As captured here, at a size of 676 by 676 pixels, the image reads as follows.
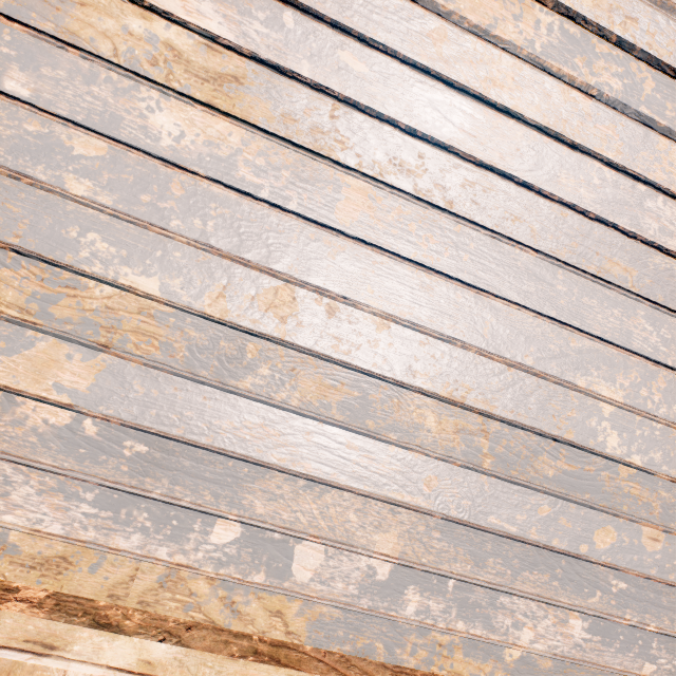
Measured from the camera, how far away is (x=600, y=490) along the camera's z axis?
4.52 ft

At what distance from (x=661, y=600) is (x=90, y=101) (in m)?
2.89

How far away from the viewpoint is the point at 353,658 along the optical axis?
1261mm

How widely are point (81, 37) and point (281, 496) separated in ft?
5.28

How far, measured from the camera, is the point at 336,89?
3.76ft

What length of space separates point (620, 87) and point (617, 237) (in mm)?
560

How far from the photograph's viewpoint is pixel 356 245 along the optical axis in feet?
3.94

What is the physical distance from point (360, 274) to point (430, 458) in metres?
0.74

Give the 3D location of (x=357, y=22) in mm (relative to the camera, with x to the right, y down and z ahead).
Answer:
(66, -1067, 1144)

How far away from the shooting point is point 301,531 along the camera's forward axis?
3.99 feet

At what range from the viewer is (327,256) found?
118 cm

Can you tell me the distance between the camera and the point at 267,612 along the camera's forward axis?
1.23 meters

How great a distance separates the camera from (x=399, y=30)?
3.84 ft

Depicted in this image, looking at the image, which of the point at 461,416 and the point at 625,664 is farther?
the point at 625,664

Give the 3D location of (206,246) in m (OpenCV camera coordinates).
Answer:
(-0.44, -0.30, 1.12)

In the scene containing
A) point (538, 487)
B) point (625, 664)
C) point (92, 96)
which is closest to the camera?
point (92, 96)

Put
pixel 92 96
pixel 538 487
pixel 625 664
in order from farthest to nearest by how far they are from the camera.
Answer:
pixel 625 664, pixel 538 487, pixel 92 96

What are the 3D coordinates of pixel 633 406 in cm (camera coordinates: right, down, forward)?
(120, 28, 137)

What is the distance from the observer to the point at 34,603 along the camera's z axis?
1.06m

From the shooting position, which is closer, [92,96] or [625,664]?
[92,96]

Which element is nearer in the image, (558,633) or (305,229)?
(305,229)

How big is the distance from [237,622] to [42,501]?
30.7 inches

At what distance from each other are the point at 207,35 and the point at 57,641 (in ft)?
6.42
